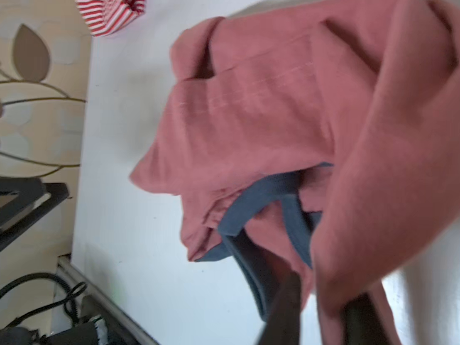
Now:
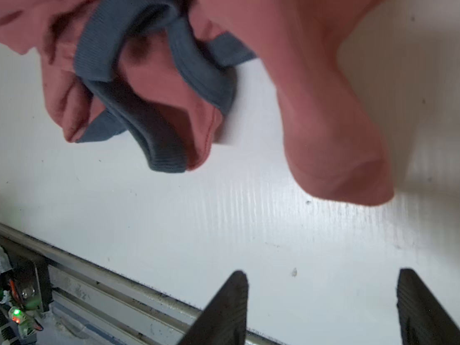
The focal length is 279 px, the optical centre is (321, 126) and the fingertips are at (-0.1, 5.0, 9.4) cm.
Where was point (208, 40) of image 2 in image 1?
[311, 212]
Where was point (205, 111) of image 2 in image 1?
[306, 274]
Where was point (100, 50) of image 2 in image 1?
[237, 219]
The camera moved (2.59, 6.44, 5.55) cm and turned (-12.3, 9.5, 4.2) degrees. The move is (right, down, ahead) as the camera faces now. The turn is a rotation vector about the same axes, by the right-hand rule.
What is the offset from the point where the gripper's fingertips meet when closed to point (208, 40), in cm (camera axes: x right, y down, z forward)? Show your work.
Match in image 1: (311, 212)
Lens distortion: small, but non-square pixels can throw off triangulation
Depth ≈ 16.3 cm
Right of the camera ≈ -6.6 cm
Down from the camera ≈ -4.8 cm
Offset = (right, down, depth) - fingertips = (-6.6, -4.8, 16.3) - (-0.1, 5.0, 9.4) = (-6.5, -9.8, 6.9) cm
Would closing now pinch that exact spot? no
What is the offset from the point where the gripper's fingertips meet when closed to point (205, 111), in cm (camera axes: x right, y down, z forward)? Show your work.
Match in image 1: (306, 274)
Lens distortion: small, but non-square pixels can throw off triangulation
Depth ≈ 15.8 cm
Right of the camera = (x - centre x) × depth / focal length = (205 - 321) × 15.8 / 279 = -6.6 cm
Down from the camera = (y - centre y) × depth / focal length = (111 - 126) × 15.8 / 279 = -0.8 cm
Offset = (right, down, depth) - fingertips = (-6.6, -0.8, 15.8) - (-0.1, 5.0, 9.4) = (-6.5, -5.8, 6.4) cm
Would closing now pinch that exact spot? no
